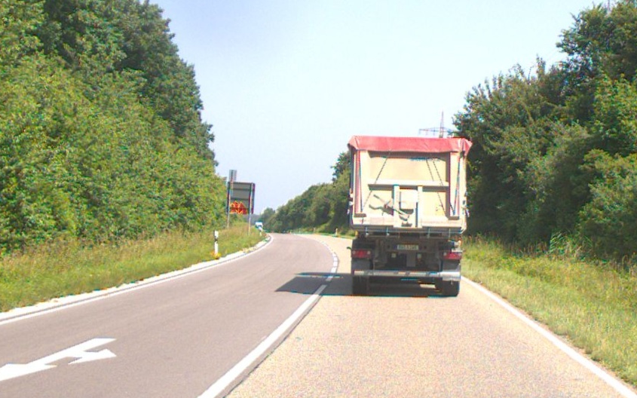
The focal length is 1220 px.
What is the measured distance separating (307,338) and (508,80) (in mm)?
52724

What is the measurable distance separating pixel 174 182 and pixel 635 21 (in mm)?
28113

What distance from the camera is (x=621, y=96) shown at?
4760 centimetres

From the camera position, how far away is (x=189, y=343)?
1562 cm

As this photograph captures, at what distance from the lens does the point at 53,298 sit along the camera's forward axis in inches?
932

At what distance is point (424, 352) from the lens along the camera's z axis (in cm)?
1510

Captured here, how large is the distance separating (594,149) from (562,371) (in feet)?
104

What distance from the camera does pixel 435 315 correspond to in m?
21.7

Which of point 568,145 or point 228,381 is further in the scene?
point 568,145

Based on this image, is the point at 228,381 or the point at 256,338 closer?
the point at 228,381

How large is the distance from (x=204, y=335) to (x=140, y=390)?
5.69 m

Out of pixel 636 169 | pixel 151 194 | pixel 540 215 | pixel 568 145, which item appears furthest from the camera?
pixel 151 194

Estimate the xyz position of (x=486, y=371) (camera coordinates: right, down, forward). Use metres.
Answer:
(1.83, 1.79, 13.08)

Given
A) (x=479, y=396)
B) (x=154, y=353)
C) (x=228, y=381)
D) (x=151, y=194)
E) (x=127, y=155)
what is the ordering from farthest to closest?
(x=151, y=194) > (x=127, y=155) > (x=154, y=353) > (x=228, y=381) > (x=479, y=396)

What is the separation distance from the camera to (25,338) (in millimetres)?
15756

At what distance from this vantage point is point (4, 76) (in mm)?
41459

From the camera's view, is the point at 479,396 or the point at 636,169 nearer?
the point at 479,396

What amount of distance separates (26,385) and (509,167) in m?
51.4

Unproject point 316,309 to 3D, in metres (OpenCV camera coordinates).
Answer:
(-0.03, 1.93, 22.41)

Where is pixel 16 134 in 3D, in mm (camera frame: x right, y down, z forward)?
(-8318, -1685, 34591)

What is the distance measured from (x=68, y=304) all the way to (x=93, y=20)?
5744cm

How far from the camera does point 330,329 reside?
18225 millimetres

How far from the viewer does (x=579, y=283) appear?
31.0m
